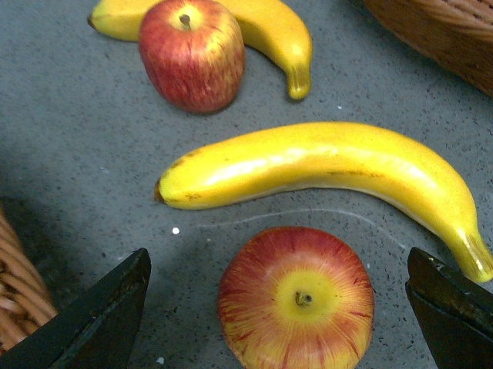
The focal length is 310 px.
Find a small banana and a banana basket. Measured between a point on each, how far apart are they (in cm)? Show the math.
Small banana: pixel (373, 161), depth: about 17.6 cm
Banana basket: pixel (451, 31), depth: about 19.4 cm
Offset in the image plane: about 10.2 cm
Depth offset = 19.4 - 17.6 = 1.8 cm
Straight-line distance = sqrt(offset in the image plane^2 + depth offset^2) = sqrt(10.2^2 + 1.8^2) = 10.4 cm
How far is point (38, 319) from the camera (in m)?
0.111
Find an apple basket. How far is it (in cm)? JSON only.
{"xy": [26, 307], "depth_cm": 11.2}
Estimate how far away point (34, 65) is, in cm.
25.9
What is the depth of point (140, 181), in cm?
21.1
